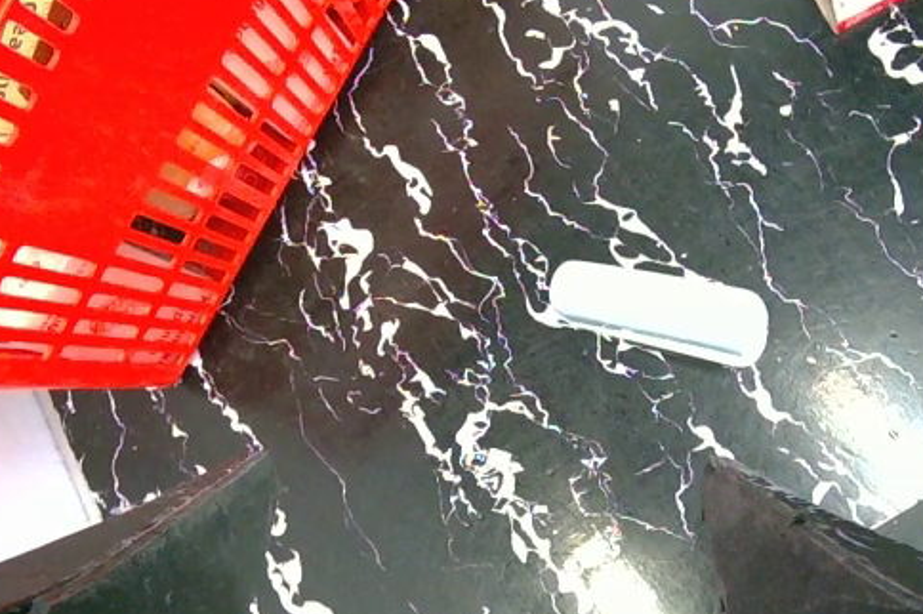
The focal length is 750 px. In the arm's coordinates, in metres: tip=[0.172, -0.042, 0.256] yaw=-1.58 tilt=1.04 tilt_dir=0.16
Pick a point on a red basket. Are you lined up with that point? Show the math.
Red basket: pixel (111, 86)
Where the gripper would land if lowered straight down: (625, 483)
Gap right in the picture ≈ -0.194 m
Gap up in the picture ≈ 0.163 m
Picture right, in the arm's axes = (cos(yaw), sin(yaw)) = (cos(-1.58), sin(-1.58)) = (-0.009, -1.000)
Picture up, in the arm's axes = (-sin(yaw), cos(yaw)) = (1.000, -0.009)
Move = gap right × picture right + gap up × picture up = -0.194 × (-0.009, -1.000) + 0.163 × (1.000, -0.009) = (0.165, 0.193) m
Target = tip + move = (0.172, -0.042) + (0.165, 0.193) = (0.337, 0.151) m
Distance to move = √(0.165² + 0.193²) = 0.254 m
Lined up (within 0.02 m)? 0.254 ≥ 0.02, so no
